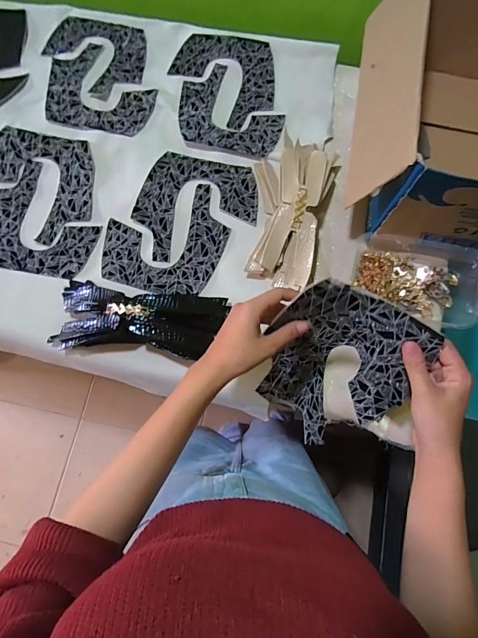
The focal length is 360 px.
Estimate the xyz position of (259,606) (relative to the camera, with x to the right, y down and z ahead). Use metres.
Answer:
(0.011, 0.151, 0.188)

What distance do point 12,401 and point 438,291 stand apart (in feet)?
4.300

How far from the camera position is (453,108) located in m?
0.605

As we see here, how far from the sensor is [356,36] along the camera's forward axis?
60.3cm

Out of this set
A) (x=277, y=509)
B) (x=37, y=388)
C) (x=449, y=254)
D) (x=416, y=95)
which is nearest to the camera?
(x=277, y=509)

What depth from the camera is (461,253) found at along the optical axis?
0.501m

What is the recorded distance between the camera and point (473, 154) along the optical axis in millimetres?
592

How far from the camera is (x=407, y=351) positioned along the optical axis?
14.54 inches

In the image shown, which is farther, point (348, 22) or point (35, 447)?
point (35, 447)

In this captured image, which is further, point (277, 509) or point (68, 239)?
point (68, 239)

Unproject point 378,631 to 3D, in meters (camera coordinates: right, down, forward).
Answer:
(0.073, 0.164, 0.188)

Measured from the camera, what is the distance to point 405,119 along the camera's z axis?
0.417m

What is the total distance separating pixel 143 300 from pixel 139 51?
1.575 ft

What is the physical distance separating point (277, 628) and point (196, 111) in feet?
2.186

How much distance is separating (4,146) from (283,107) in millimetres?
469

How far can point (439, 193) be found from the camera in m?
0.412

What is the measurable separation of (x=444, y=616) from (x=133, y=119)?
0.743m

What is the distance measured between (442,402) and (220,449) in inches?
17.86

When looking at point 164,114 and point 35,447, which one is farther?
point 35,447

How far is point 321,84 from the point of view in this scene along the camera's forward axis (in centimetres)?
63.0

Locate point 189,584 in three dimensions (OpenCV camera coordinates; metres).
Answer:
(-0.027, 0.146, 0.196)

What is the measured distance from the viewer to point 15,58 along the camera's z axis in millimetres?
639

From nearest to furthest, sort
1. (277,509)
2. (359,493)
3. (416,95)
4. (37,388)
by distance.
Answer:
(277,509)
(416,95)
(359,493)
(37,388)
